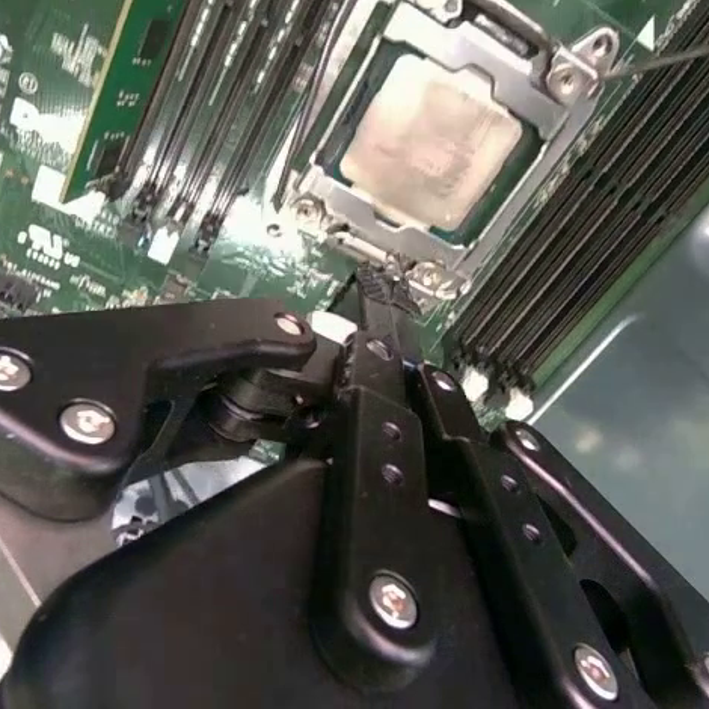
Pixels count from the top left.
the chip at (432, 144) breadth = 4 centimeters.
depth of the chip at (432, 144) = 17 centimeters.
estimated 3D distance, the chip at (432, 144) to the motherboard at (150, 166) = 8 centimeters.
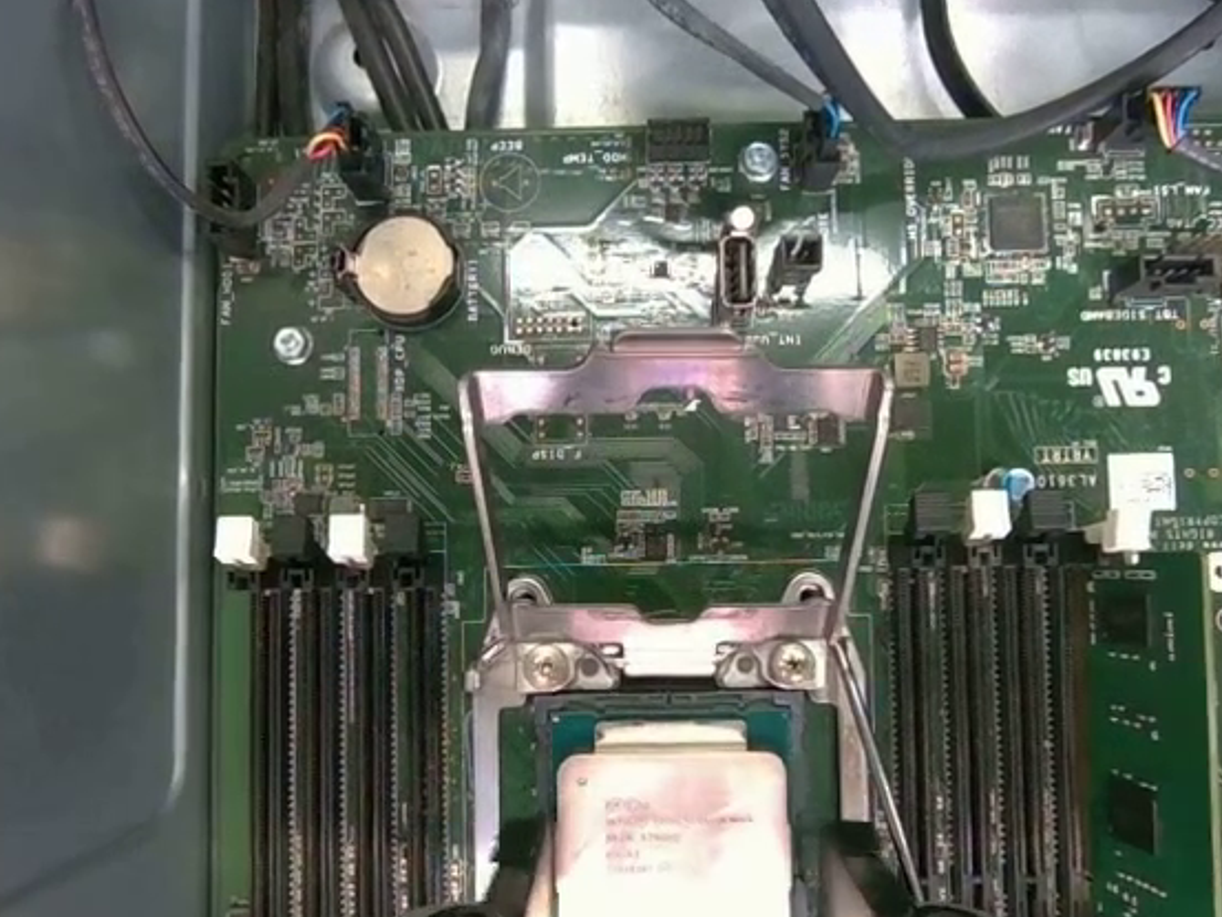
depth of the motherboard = 16 centimeters.
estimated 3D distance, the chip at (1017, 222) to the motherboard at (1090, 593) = 8 centimeters.
